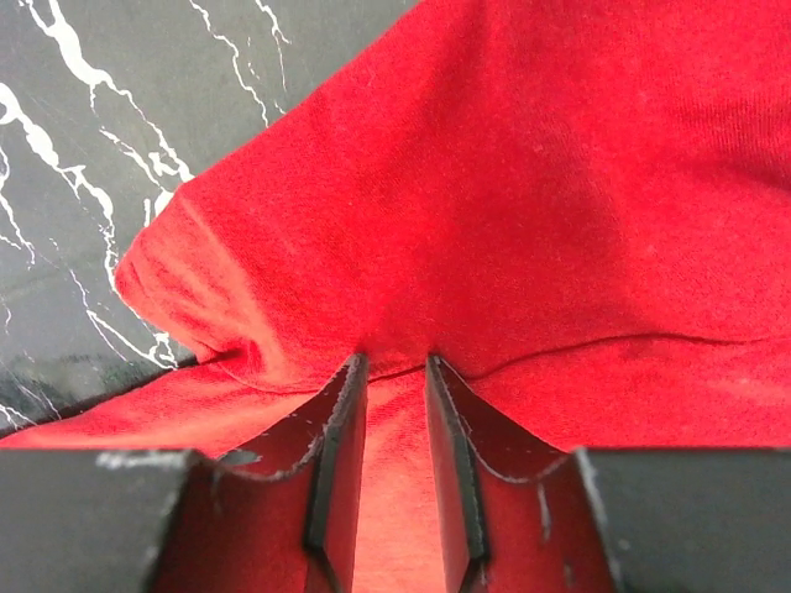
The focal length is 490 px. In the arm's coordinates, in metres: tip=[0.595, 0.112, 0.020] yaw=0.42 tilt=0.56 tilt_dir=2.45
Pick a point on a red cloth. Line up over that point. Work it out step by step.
Red cloth: pixel (534, 192)
Where the gripper would land: (395, 363)
Gap right in the image ≈ 0.037 m
Gap up in the image ≈ 0.053 m
Image right, in the arm's axes = (cos(yaw), sin(yaw)) = (cos(0.42), sin(0.42)) = (0.913, 0.408)
Image up, in the arm's axes = (-sin(yaw), cos(yaw)) = (-0.408, 0.913)
Move = gap right * image right + gap up * image up = 0.037 * (0.913, 0.408) + 0.053 * (-0.408, 0.913) = (0.012, 0.063) m
Goal = tip + move = (0.595, 0.112) + (0.012, 0.063) = (0.607, 0.175) m
Distance to move = sqrt(0.012^2 + 0.063^2) = 0.064 m
Already lined up (within 0.02 m)? 0.064 >= 0.02, so no
